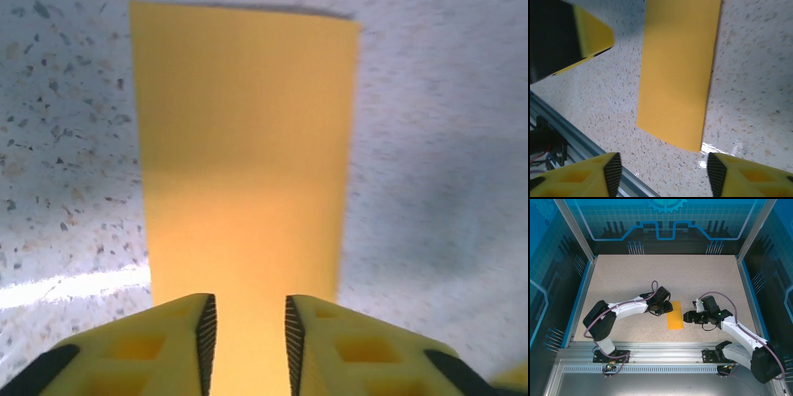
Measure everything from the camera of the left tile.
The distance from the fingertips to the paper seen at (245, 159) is 7cm.
